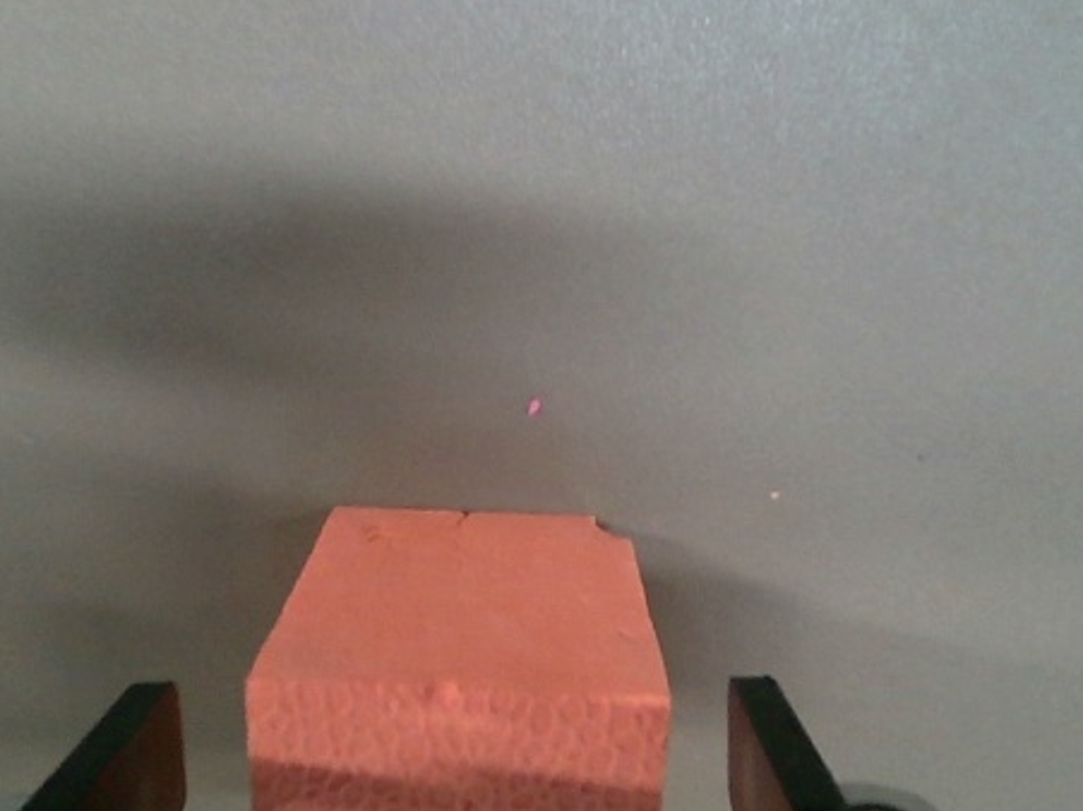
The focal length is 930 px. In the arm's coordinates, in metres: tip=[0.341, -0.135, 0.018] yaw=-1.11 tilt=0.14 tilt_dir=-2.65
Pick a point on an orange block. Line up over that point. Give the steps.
Orange block: pixel (457, 687)
Where the gripper would land: (458, 694)
Offset right in the image ≈ 0.002 m
Offset up in the image ≈ 0.025 m
Image right, in the arm's axes = (cos(yaw), sin(yaw)) = (cos(-1.11), sin(-1.11)) = (0.445, -0.896)
Image up, in the arm's axes = (-sin(yaw), cos(yaw)) = (0.896, 0.445)
Move = offset right × image right + offset up × image up = 0.002 × (0.445, -0.896) + 0.025 × (0.896, 0.445) = (0.023, 0.009) m
Target = tip + move = (0.341, -0.135) + (0.023, 0.009) = (0.364, -0.126) m
Length of the move = √(0.023² + 0.009²) = 0.025 m
Lined up before moving (within 0.02 m)? 0.025 ≥ 0.02, so no
